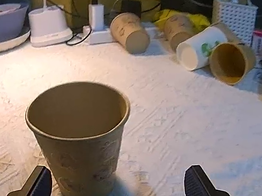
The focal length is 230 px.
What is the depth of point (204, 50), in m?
0.36
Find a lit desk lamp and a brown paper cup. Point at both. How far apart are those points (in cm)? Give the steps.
Lit desk lamp: at (46, 24), depth ≈ 51.5 cm
Brown paper cup: at (79, 142), depth ≈ 13.3 cm
Difference across the image ≈ 27.1 cm
Depth difference = 51.5 - 13.3 = 38.2 cm
Distance = √(difference across the image² + depth difference²) = √(27.1² + 38.2²) = 46.8 cm
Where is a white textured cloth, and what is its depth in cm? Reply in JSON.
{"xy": [195, 132], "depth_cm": 25.8}
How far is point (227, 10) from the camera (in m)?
0.44
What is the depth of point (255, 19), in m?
0.44
